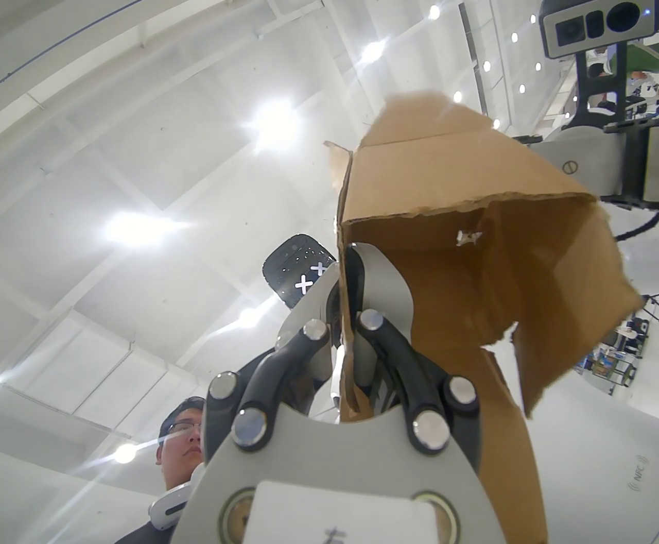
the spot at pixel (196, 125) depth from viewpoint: 3.17 meters
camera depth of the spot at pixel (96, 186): 2.96 meters
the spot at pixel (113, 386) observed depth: 3.77 meters
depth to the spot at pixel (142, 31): 2.58 meters
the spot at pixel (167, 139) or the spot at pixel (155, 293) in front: the spot at pixel (167, 139)
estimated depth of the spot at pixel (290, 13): 3.08 meters
